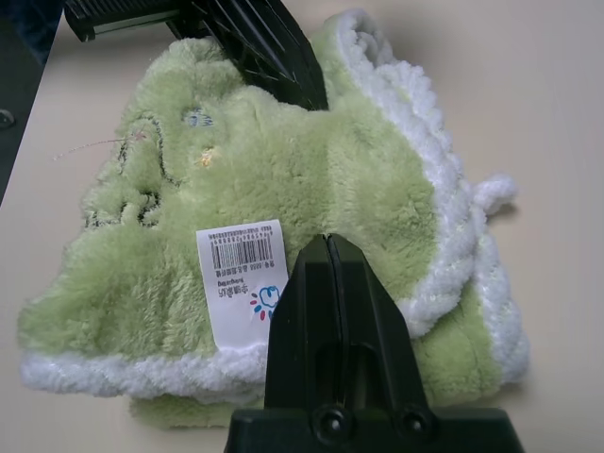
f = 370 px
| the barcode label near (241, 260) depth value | 0.12 m. |
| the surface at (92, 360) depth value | 0.11 m. |
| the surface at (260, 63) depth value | 0.16 m. |
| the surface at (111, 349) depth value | 0.11 m. |
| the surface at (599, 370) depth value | 0.11 m. |
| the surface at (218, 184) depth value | 0.13 m. |
